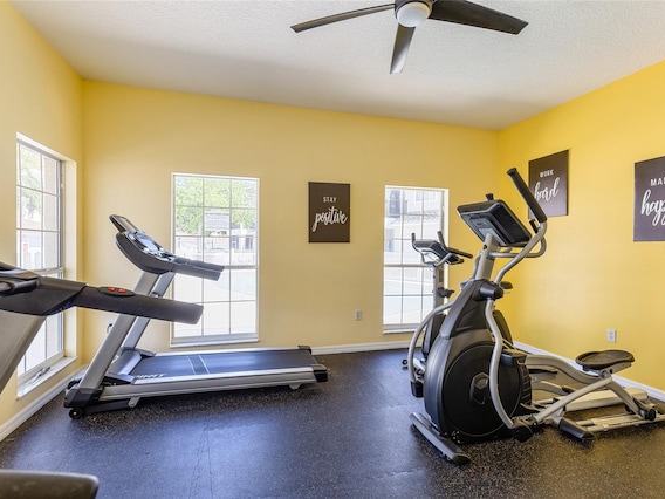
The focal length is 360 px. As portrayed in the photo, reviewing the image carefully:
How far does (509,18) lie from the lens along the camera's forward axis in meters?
2.10

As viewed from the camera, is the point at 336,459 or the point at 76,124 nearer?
the point at 336,459

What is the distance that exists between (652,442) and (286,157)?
397 cm

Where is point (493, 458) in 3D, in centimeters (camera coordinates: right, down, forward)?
(99, 129, 222)

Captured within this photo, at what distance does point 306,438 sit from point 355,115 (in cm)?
354

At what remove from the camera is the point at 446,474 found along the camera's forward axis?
2.07 metres

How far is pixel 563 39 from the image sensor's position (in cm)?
277

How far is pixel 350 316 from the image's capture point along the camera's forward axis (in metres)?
4.42

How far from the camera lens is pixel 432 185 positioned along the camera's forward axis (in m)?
4.74

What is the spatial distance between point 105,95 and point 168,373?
279 centimetres

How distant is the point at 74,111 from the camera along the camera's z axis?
340cm

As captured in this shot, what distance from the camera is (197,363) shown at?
3.35 m

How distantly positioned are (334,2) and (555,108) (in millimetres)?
3057

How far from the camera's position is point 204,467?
6.96ft

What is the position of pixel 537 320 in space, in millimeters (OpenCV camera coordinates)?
(2492, 860, 4384)

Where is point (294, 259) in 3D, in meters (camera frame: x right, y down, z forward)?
(-0.45, 0.12, 4.21)

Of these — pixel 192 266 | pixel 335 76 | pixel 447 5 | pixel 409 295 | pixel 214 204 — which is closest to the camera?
pixel 447 5

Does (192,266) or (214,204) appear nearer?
(192,266)

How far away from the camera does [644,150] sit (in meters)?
3.24

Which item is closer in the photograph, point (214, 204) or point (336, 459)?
point (336, 459)

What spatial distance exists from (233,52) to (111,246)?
224cm

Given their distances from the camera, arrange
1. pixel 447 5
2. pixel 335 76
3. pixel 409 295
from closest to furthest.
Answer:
pixel 447 5 → pixel 335 76 → pixel 409 295

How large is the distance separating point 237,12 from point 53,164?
87.0 inches
